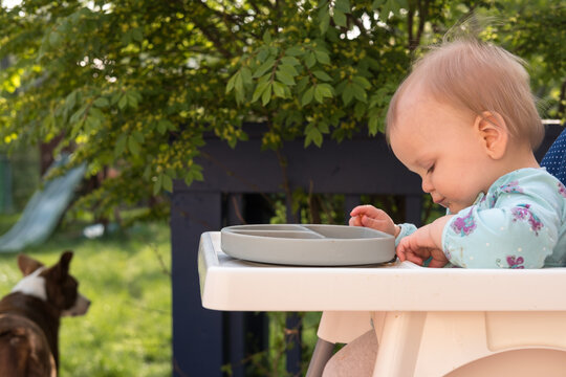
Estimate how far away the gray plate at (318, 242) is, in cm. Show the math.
Edges: (219, 245), (394, 245)
True size ~ 23.8 cm
Size in the image = 394 - 219 = 175 px
Focal length ~ 670 px
Distance from the camera = focal length * true size / size in the image = 670 * 23.8 / 175 = 91.1 cm
